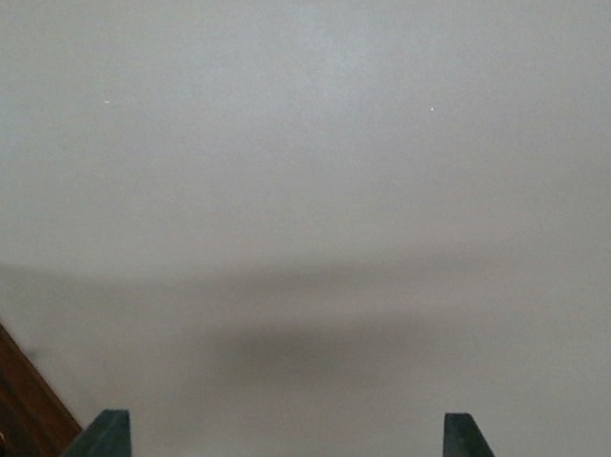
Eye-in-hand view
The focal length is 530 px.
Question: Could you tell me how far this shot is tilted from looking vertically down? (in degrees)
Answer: Approx. 11 degrees

